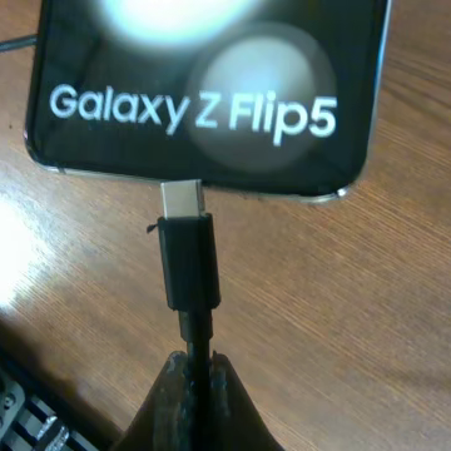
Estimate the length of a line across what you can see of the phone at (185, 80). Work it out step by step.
True size ~ 7.2 cm
Opposite edges: (34, 64), (375, 102)
Size in the image = sqrt((375 - 34)**2 + (102 - 64)**2) = 343 px
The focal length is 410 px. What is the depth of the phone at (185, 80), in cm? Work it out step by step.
Distance from the camera = focal length * true size / size in the image = 410 * 7.2 / 343 = 8.6 cm
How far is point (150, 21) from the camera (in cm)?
8.4
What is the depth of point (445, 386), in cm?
26.2
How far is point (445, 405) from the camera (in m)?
0.261
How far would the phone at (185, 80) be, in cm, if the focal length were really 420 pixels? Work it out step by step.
Distance from the camera = focal length * true size / size in the image = 420 * 7.2 / 343 = 8.8 cm
